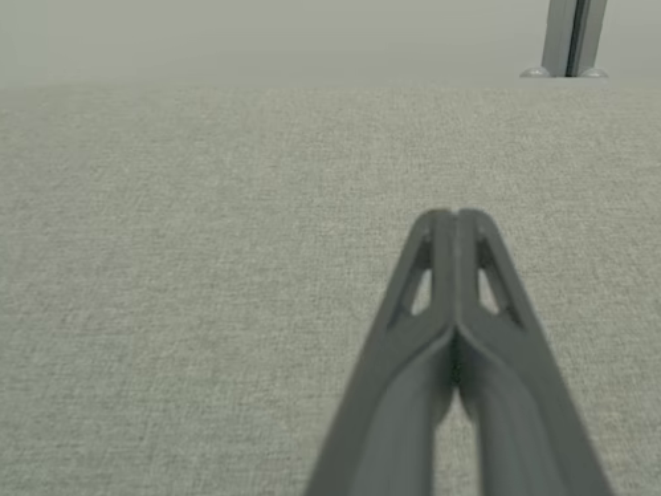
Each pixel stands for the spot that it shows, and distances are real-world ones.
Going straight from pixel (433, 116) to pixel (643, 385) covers 21.5 cm.
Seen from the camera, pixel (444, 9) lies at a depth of 69.4 cm.
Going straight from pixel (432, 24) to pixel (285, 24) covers 16.5 cm.
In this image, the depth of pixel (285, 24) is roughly 73.5 cm.
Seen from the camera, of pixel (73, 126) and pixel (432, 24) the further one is pixel (432, 24).
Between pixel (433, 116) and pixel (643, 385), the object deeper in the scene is pixel (433, 116).
